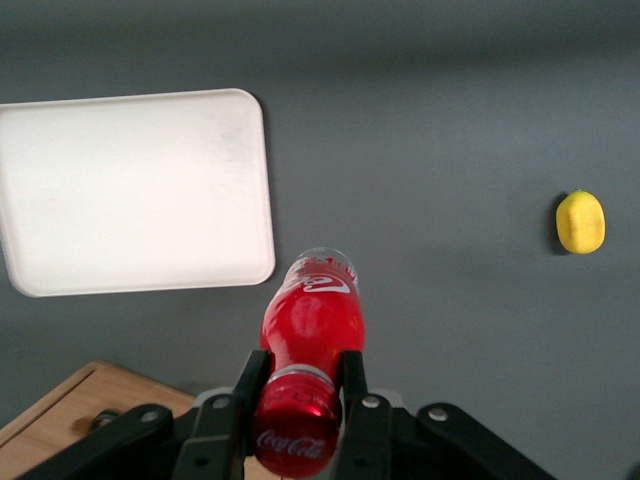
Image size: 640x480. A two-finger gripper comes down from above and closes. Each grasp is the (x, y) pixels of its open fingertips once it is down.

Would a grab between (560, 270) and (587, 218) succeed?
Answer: No

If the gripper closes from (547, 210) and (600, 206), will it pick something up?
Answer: Yes

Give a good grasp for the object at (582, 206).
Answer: [[542, 237], [606, 229]]

